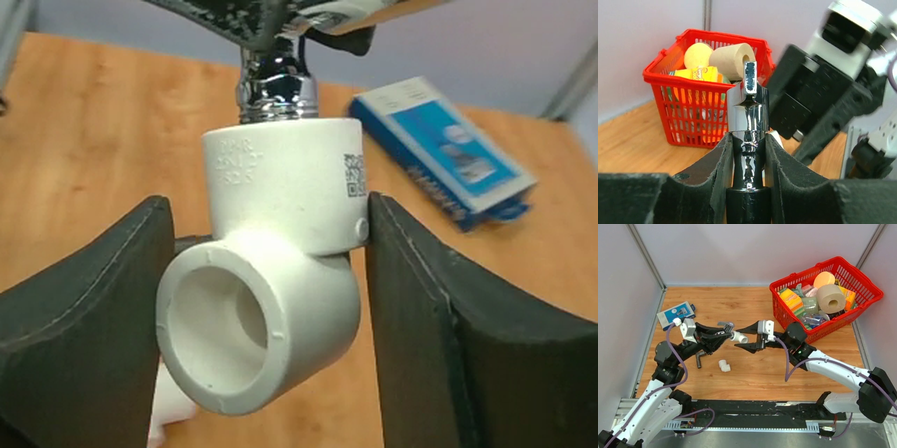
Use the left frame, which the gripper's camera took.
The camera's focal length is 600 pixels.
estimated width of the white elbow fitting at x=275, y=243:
0.04 metres
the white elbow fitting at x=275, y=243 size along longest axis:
0.06 metres
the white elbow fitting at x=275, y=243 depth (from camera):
0.12 metres
